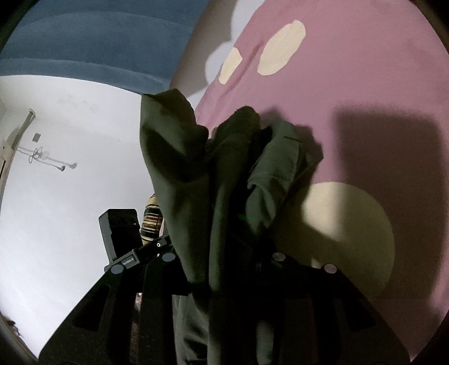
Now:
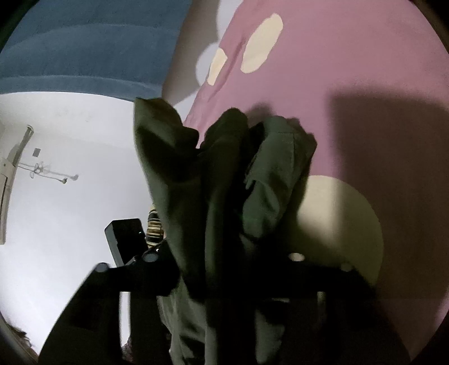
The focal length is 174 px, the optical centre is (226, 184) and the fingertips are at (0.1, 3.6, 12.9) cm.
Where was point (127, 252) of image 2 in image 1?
[120, 245]
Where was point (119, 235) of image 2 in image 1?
[114, 225]
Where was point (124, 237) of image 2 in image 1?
[119, 228]
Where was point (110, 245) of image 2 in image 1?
[104, 235]
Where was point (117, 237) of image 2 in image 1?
[112, 227]
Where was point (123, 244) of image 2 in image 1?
[117, 236]
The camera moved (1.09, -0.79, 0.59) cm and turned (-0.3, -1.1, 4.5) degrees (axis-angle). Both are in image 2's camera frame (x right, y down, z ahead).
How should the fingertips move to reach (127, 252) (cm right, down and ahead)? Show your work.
Same point in image 1: (120, 245)
Lens distortion: too large to triangulate
Depth ~ 24.5 cm
Right of the camera ~ -16.8 cm
Down from the camera ~ 11.6 cm
Offset = (right, down, depth) - fingertips = (-16.8, 11.6, 24.5) - (0.1, 3.6, 12.9) = (-16.9, 8.0, 11.6) cm
Between the fingers? no
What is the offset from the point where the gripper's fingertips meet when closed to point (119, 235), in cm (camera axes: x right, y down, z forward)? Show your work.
Same point in image 1: (114, 225)
Lens distortion: too large to triangulate
Depth ~ 24.4 cm
Right of the camera ~ -17.9 cm
Down from the camera ~ 8.6 cm
Offset = (right, down, depth) - fingertips = (-17.9, 8.6, 24.4) - (0.1, 3.6, 12.9) = (-18.0, 5.0, 11.5) cm
Between the fingers? no
